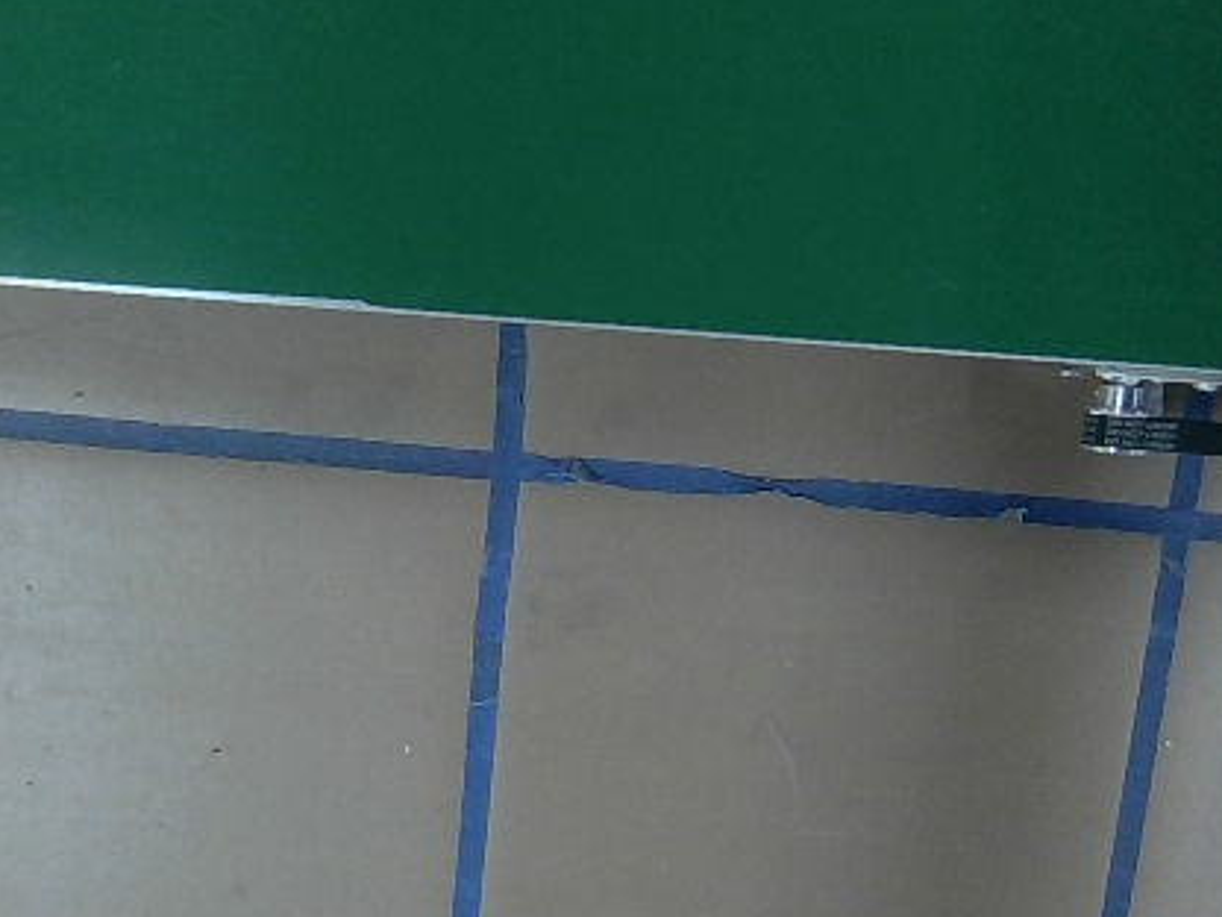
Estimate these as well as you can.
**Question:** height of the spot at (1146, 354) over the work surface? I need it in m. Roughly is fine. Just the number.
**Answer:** 0.07

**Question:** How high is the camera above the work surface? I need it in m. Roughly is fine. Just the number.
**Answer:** 0.47

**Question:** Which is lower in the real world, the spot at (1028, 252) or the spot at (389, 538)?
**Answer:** spot at (389, 538)

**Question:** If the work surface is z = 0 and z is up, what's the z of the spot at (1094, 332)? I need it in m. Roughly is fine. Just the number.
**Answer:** 0.07

